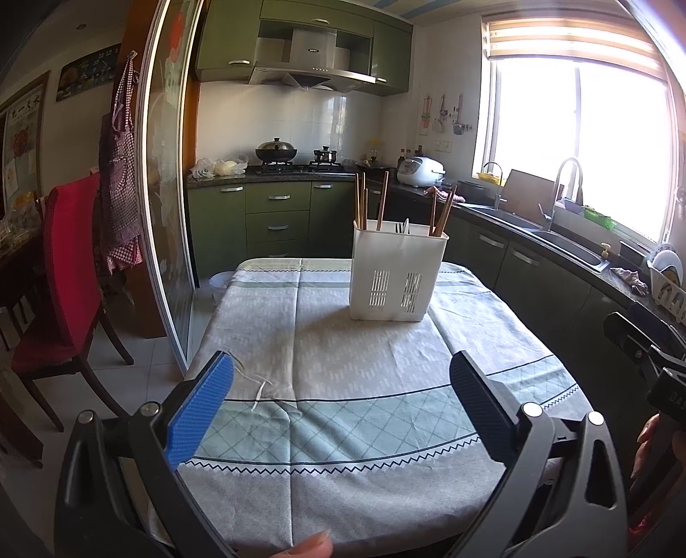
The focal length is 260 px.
point (508, 257) observed depth	92 centimeters
point (277, 147) / point (508, 257) distance	166 centimeters
estimated depth of point (425, 425)	27 centimeters
camera range to point (181, 232)	145 centimeters
depth to point (277, 147)	172 centimeters
farther from lens, point (504, 309) or point (534, 171)	Point (534, 171)
depth to point (440, 154)	182 centimeters
Euclidean distance point (504, 309) to point (534, 171)	138 centimeters
